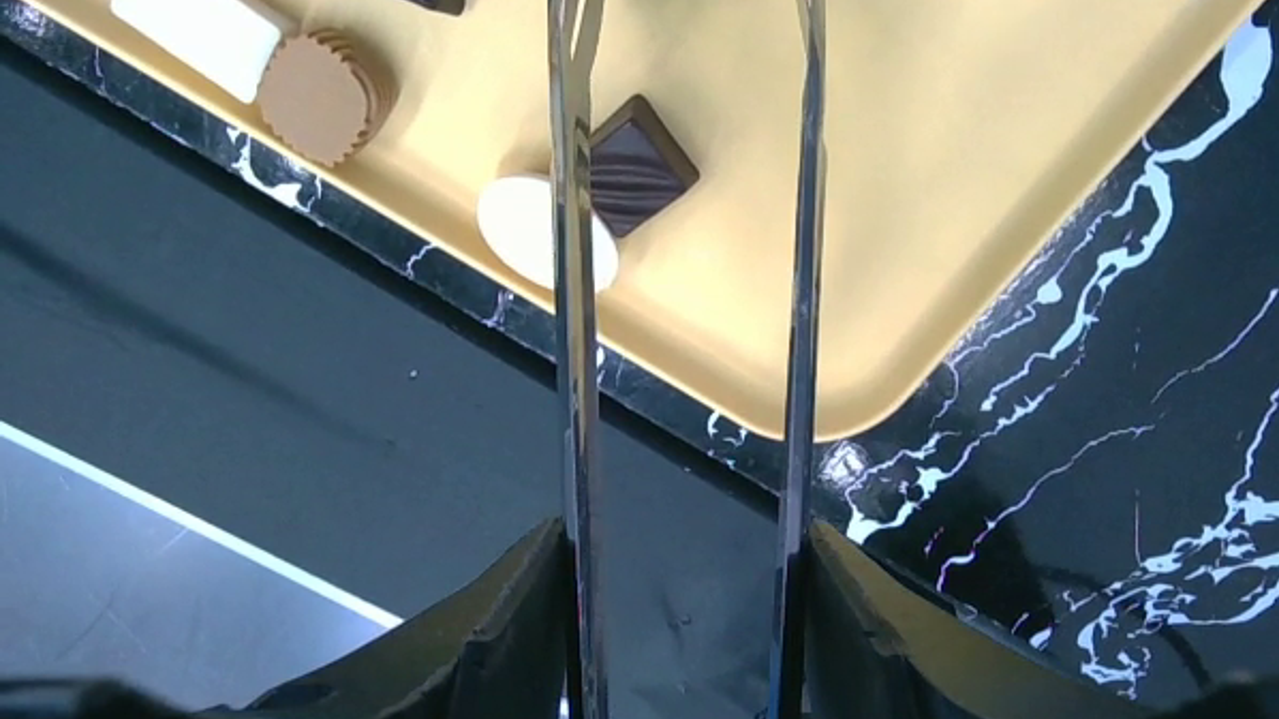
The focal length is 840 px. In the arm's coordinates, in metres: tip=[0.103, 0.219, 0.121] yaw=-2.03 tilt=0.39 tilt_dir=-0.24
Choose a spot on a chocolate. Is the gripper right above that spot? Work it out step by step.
Chocolate: at (644, 170)
Going straight down, the gripper lands at: (719, 318)
Gap right in the image ≈ -0.018 m
Gap up in the image ≈ 0.046 m
Image right, in the arm's axes = (cos(yaw), sin(yaw)) = (cos(-2.03), sin(-2.03)) = (-0.443, -0.896)
Image up, in the arm's axes = (-sin(yaw), cos(yaw)) = (0.896, -0.443)
Move = gap right × image right + gap up × image up = -0.018 × (-0.443, -0.896) + 0.046 × (0.896, -0.443) = (0.049, -0.004) m
Goal = tip + move = (0.103, 0.219) + (0.049, -0.004) = (0.152, 0.215) m
Length of the move = √(0.049² + (-0.004)²) = 0.049 m
Lined up (within 0.02 m)? 0.049 ≥ 0.02, so no
